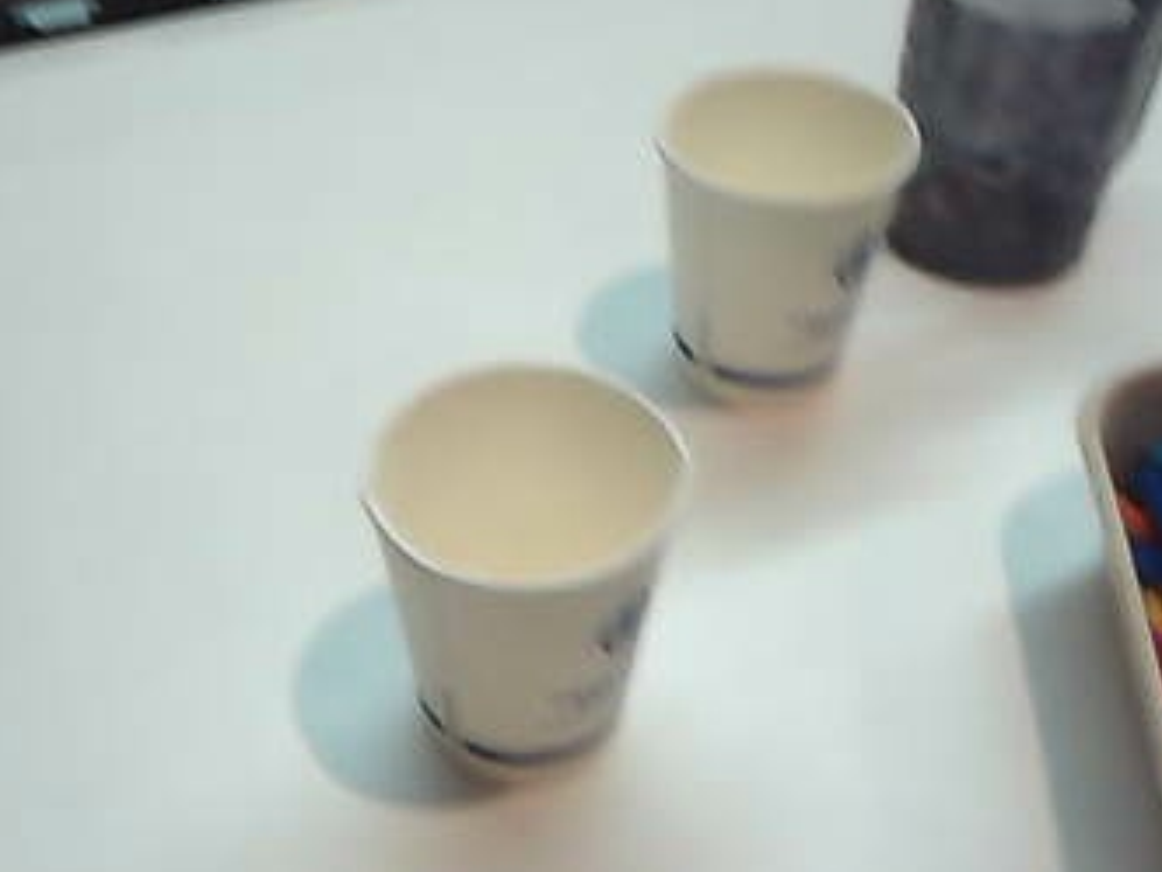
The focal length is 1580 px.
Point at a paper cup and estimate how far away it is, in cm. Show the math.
Position in the image: (526, 485)
Endpoints: (448, 747), (561, 368)
Size in the image = sqrt((561 - 448)^2 + (747 - 368)^2) = 395 px
True size: about 9.8 cm
Distance from the camera = focal length * true size / size in the image = 1580 * 9.8 / 395 = 39.2 cm
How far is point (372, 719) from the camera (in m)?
0.42
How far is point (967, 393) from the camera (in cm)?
50.5
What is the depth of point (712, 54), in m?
0.66
